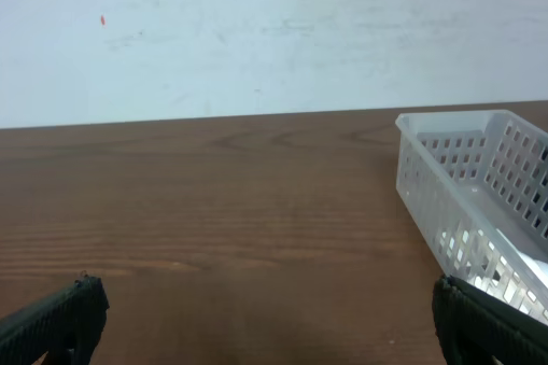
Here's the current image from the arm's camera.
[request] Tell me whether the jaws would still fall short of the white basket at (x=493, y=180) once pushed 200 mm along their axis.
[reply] Yes.
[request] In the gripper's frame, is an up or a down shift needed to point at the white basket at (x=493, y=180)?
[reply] Down.
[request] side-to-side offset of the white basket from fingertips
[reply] Right by 258 mm.
